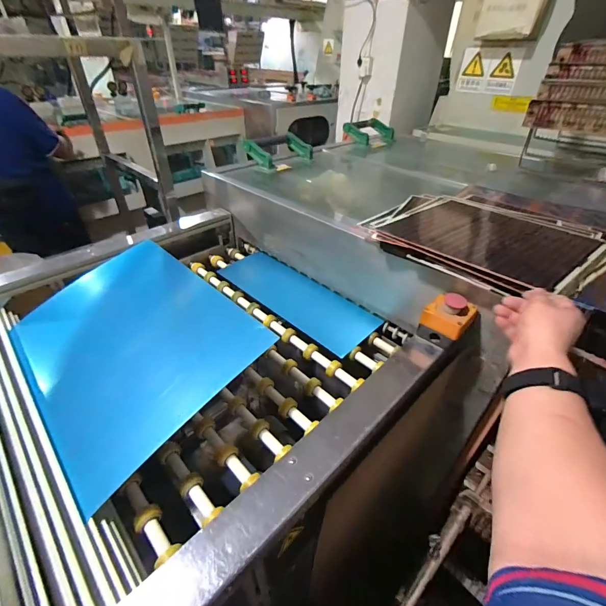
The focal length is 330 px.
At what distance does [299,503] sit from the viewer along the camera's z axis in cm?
39.0

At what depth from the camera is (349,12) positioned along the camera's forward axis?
1.757 m

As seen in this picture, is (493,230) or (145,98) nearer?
(493,230)

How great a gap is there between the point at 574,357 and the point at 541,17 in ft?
5.670

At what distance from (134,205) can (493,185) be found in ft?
6.940

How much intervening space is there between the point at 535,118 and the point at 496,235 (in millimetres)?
596

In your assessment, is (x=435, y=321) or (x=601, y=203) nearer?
(x=435, y=321)

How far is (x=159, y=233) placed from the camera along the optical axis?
3.016ft

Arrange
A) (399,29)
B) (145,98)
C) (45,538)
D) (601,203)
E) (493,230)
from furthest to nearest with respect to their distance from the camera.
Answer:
(399,29), (601,203), (145,98), (493,230), (45,538)

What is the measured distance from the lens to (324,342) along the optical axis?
74.6cm

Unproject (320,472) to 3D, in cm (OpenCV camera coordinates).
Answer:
(2.2, 21.6, 41.8)

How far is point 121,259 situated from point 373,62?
1.808 meters

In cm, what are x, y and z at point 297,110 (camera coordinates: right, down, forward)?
(-4.1, -145.8, 248.6)

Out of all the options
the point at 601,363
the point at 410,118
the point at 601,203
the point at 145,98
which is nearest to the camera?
the point at 601,363

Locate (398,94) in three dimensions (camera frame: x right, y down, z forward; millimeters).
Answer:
(540, -1185, 1857)

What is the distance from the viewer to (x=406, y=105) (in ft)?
6.295

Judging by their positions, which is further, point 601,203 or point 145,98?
point 601,203

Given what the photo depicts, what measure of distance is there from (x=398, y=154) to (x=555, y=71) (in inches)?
43.11

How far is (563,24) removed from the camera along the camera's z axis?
1.427m

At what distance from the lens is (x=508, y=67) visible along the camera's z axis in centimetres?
157.9

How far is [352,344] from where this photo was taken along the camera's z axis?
0.741 meters

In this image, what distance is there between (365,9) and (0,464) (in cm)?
227.4

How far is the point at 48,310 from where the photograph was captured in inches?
26.53
